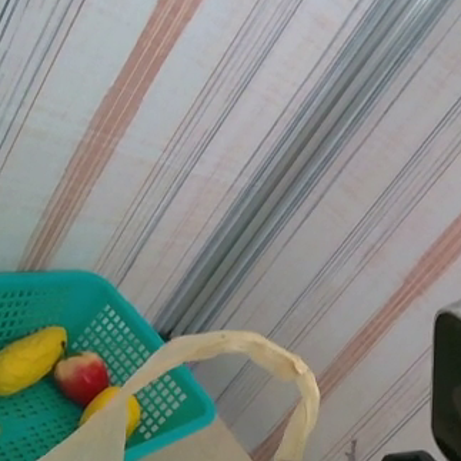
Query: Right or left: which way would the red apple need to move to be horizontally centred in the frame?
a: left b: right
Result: b
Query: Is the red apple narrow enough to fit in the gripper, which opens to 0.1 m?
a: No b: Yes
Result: b
